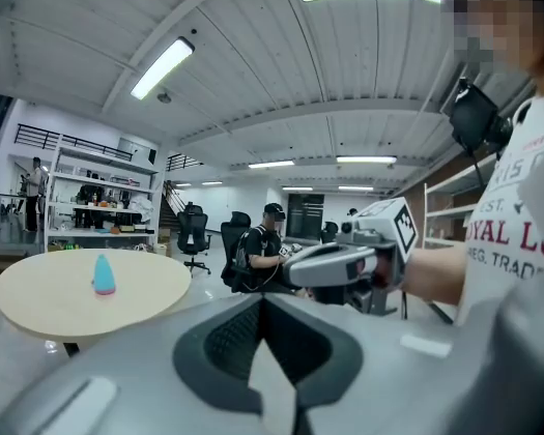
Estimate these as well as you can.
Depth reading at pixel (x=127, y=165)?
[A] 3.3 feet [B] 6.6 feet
[B] 6.6 feet
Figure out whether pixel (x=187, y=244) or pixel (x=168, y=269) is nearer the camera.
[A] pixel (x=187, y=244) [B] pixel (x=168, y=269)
[B] pixel (x=168, y=269)
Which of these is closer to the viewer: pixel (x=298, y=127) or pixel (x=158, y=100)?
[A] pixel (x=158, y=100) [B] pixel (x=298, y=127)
[A] pixel (x=158, y=100)
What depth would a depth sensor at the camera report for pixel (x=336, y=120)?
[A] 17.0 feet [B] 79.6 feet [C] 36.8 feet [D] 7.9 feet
[D] 7.9 feet
